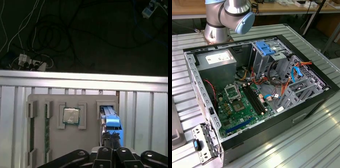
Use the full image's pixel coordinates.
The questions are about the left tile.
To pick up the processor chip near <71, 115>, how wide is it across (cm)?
About 3.6 cm, judging by the image.
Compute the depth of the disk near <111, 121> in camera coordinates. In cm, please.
18.4 cm or so.
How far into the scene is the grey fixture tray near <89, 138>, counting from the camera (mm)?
Roughly 324 mm.
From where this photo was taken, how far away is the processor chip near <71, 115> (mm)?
315 mm from the camera.
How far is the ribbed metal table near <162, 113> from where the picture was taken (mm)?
Looks like 334 mm.
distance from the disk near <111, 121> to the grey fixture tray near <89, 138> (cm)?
Estimated: 16.4 cm.
